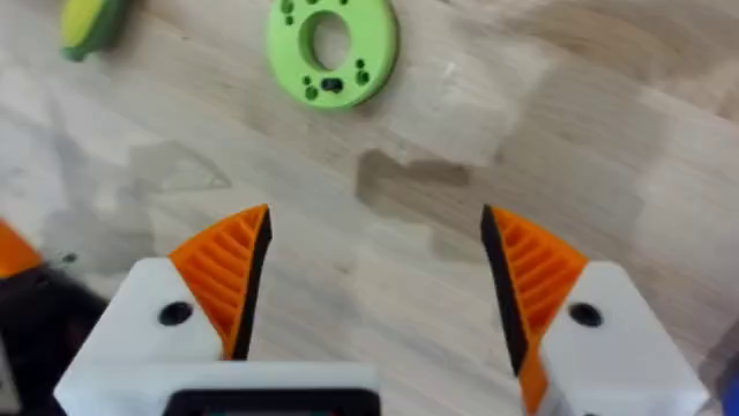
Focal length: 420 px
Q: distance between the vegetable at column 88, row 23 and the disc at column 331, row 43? ~19.1 cm
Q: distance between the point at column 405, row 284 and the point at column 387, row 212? ~6.2 cm
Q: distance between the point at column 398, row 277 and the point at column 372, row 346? ~7.1 cm
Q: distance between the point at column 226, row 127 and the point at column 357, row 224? ~13.3 cm
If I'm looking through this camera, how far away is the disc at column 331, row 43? ~29.9 cm
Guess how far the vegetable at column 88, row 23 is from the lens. ~32.1 cm
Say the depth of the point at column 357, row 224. ~33.5 cm
